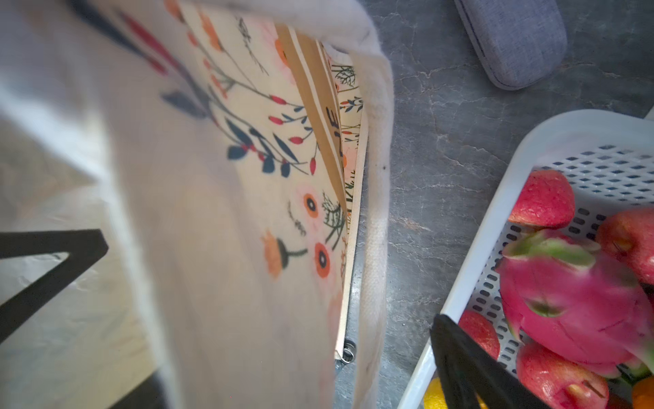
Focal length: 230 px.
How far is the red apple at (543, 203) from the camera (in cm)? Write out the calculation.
Real size ≈ 4.8 cm
Edges: (539, 226), (550, 169)
Size in the image = √((550 − 539)² + (226 − 169)²) = 58 px
Depth = focal length × real size / size in the image = 230 × 4.8 / 58 = 19.0 cm
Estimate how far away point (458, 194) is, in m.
0.264
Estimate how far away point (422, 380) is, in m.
0.191
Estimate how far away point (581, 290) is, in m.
0.167
